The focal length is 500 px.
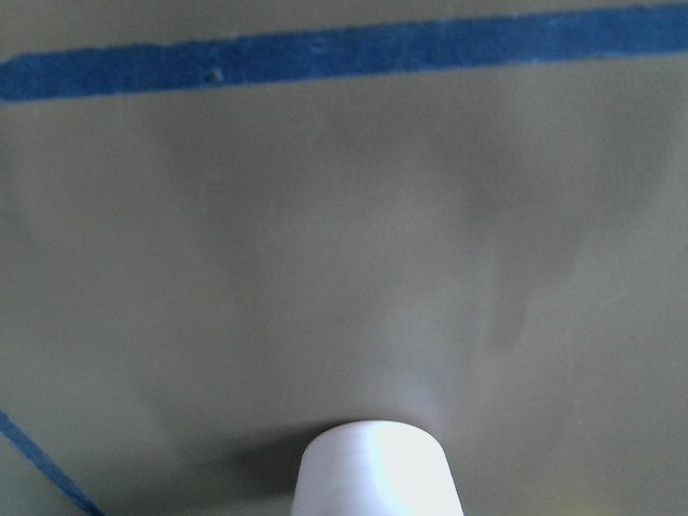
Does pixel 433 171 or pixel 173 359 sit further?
pixel 173 359

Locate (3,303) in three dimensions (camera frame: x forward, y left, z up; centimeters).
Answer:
(14.5, 10.0, -1.4)

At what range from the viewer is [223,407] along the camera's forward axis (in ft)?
0.603

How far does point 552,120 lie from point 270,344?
0.340ft

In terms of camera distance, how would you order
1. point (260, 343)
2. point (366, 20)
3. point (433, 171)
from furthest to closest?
point (260, 343) → point (433, 171) → point (366, 20)

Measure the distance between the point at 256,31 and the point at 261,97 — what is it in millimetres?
13

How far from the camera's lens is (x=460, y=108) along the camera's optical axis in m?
0.106

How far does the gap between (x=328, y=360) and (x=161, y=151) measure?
0.087 m

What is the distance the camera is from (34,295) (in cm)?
14.3

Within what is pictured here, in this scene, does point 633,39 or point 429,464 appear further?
point 429,464

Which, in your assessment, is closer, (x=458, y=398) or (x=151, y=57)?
(x=151, y=57)

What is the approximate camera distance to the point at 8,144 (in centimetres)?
11.1

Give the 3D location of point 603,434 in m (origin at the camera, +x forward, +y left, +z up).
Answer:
(0.200, -0.104, -0.072)

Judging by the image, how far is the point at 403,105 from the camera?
10.6 cm

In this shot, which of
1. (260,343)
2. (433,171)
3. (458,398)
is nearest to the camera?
(433,171)

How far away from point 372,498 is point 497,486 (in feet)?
0.346

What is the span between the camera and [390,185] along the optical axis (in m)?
0.119

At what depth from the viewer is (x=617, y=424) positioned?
0.638 feet

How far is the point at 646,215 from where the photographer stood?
0.411 feet

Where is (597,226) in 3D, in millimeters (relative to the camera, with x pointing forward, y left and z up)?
(128, -65, 8)

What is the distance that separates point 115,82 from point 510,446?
0.634ft

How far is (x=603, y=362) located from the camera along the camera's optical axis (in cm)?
16.7
